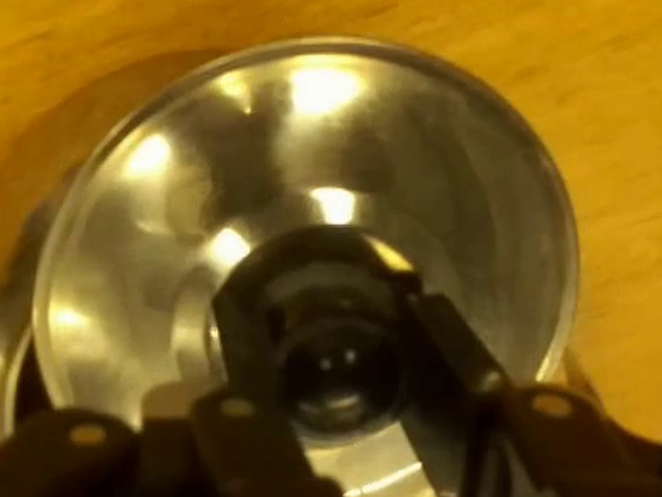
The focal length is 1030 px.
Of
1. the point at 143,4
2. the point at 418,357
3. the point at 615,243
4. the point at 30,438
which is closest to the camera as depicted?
the point at 30,438

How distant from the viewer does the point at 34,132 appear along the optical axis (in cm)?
23.9

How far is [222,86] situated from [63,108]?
0.278ft

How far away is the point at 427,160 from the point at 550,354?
0.143 ft

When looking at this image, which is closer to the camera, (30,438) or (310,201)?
(30,438)

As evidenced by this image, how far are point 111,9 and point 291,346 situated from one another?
0.369ft

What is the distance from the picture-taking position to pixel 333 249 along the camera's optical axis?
0.171 metres

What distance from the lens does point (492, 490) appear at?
142 millimetres

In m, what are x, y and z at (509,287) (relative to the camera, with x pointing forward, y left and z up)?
(0.189, -0.030, -0.007)

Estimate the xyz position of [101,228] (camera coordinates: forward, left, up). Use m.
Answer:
(0.169, 0.038, 0.003)

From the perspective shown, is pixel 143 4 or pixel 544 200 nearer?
pixel 544 200

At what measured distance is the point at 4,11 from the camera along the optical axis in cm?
22.6

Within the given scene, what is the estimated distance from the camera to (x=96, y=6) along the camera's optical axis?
0.231 m

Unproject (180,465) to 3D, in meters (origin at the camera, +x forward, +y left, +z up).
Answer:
(0.120, 0.018, -0.026)

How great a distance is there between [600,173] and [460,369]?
5.99 inches

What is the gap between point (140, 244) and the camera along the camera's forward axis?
0.563ft

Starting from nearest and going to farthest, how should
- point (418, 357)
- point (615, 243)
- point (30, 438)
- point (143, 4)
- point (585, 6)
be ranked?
1. point (30, 438)
2. point (418, 357)
3. point (143, 4)
4. point (585, 6)
5. point (615, 243)

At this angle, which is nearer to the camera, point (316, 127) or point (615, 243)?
point (316, 127)

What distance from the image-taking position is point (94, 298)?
17.2cm

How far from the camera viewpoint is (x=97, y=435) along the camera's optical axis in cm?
11.7

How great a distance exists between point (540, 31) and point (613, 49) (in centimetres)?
2.1

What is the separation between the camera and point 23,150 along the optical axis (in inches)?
9.45

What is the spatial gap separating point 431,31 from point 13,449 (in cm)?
17.4
